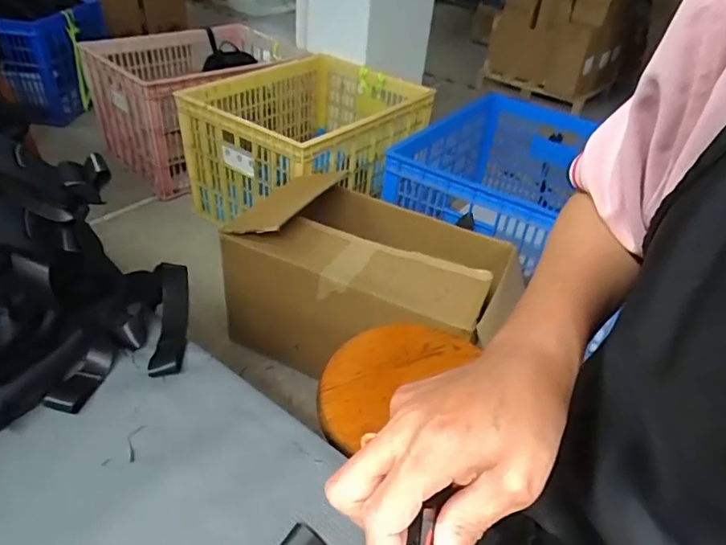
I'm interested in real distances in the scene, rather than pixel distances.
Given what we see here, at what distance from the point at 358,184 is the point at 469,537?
1.887m

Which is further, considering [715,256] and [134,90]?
[134,90]

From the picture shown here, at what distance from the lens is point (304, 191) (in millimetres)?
1593

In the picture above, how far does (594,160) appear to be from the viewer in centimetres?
34.6

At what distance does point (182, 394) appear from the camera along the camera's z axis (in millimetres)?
469

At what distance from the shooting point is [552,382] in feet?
0.783

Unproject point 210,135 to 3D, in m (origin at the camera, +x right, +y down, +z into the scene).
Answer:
(-0.625, -0.559, 2.118)

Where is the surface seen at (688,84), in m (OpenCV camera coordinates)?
(0.149, -0.086, 0.238)

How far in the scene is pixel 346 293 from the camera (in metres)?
1.308

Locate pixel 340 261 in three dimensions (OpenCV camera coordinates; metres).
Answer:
(-0.060, -0.028, 1.352)

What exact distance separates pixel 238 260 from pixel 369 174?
821mm

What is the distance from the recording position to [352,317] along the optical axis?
1.302 metres

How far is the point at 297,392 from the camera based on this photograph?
5.031 ft

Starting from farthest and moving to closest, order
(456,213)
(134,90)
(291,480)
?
(134,90)
(456,213)
(291,480)

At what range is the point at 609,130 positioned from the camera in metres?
0.354

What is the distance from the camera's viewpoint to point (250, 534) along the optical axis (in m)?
0.387

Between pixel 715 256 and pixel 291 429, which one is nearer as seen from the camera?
pixel 715 256

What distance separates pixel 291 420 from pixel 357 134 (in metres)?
1.590

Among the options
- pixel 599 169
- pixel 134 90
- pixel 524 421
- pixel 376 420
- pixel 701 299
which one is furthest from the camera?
pixel 134 90

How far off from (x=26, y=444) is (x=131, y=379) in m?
0.091

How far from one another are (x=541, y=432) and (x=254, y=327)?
1.452 meters

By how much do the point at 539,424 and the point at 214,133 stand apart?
2.096 meters

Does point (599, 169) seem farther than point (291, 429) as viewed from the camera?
No
